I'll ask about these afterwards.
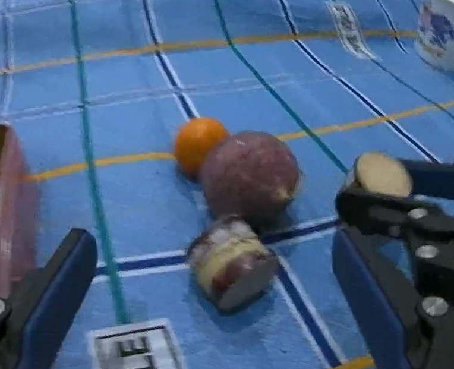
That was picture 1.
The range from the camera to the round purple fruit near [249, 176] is 0.169 meters.
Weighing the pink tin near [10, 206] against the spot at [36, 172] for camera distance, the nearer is the pink tin near [10, 206].
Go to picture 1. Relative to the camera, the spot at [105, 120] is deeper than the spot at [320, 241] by 0.066 meters.
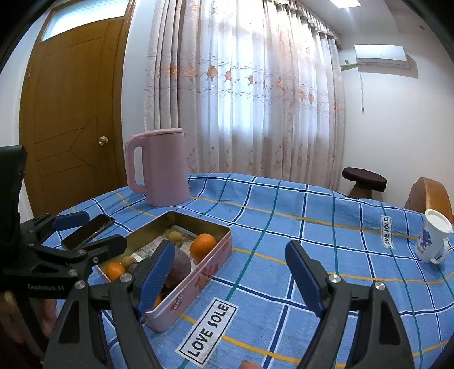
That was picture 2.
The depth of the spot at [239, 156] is 1.349 meters.
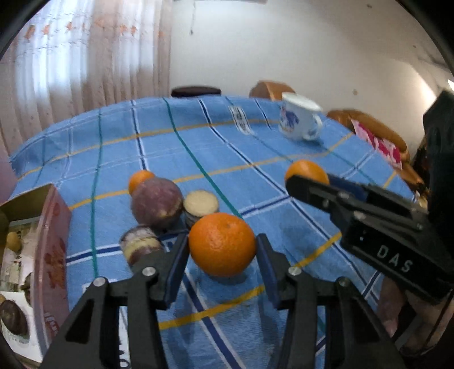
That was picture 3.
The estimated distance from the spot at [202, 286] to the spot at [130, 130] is 0.314 meters.
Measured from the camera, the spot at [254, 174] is 0.244 meters away.
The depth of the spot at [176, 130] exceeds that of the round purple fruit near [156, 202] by 0.191 meters.
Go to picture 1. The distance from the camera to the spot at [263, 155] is 0.173 meters.
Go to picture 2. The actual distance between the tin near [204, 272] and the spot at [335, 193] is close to 0.385 meters.
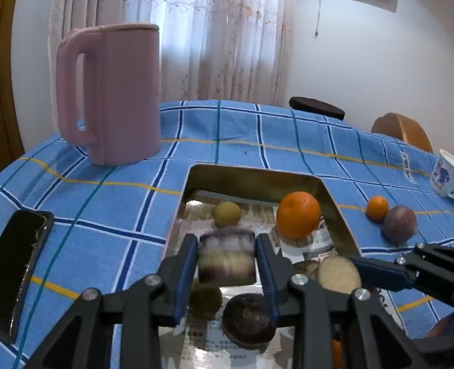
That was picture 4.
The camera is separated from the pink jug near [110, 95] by 0.243 meters.
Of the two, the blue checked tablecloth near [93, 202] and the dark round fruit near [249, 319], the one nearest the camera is the dark round fruit.
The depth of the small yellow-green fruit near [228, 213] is 0.205 meters.
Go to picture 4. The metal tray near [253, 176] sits 0.233 meters from the camera.
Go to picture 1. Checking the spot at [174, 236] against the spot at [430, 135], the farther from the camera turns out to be the spot at [430, 135].
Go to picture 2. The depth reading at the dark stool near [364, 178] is 1.487 meters.
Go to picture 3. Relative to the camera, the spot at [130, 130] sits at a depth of 0.297 meters.
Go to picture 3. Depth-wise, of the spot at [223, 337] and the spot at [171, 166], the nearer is the spot at [223, 337].
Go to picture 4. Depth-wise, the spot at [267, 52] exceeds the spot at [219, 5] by 0.758 meters.
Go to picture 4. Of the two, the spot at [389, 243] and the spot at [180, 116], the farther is the spot at [180, 116].
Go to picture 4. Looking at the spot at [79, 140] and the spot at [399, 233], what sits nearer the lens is the spot at [399, 233].
